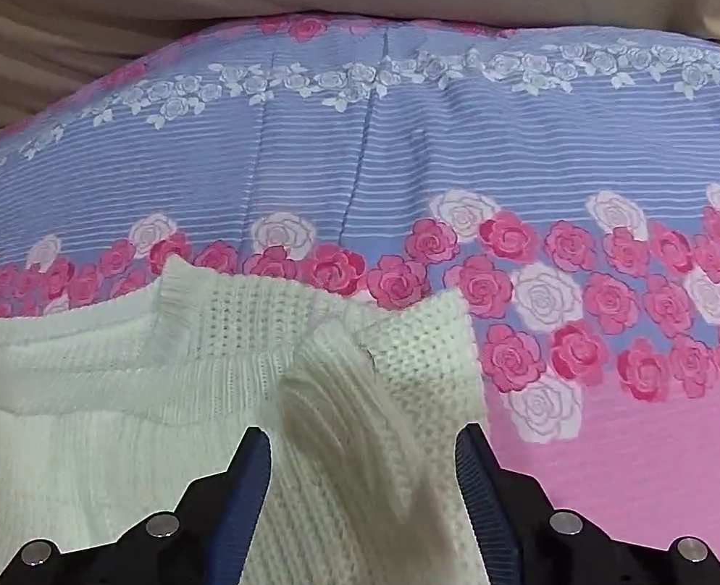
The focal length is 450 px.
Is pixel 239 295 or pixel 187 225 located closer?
pixel 239 295

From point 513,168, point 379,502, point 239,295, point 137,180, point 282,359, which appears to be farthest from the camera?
point 137,180

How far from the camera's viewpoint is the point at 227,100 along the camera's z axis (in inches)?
12.47

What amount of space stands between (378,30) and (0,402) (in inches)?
15.94

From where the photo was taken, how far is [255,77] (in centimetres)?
32.6

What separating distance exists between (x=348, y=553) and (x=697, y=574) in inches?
4.00

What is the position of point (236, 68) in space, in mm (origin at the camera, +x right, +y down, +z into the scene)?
(-103, -189, 334)

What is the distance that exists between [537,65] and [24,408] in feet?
1.333

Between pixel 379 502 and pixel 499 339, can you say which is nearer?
pixel 379 502

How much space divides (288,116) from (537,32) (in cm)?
23.7

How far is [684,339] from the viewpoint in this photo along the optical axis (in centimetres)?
18.7

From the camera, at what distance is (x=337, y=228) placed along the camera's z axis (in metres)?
0.247

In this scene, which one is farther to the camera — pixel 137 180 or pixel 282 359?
pixel 137 180

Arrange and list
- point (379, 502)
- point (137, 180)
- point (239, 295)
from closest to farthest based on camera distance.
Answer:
point (379, 502) < point (239, 295) < point (137, 180)

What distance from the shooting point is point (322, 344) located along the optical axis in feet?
0.502

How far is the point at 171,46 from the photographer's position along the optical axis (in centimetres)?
39.4

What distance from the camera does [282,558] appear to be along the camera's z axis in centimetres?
12.5

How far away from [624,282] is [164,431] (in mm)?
229

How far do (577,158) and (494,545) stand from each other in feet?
0.799

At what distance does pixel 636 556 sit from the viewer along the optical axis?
0.214ft

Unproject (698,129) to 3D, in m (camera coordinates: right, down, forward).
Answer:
(0.257, -0.132, 0.257)

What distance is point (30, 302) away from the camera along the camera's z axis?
0.251 m

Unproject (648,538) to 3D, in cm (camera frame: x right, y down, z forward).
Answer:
(12.3, 10.1, 14.0)
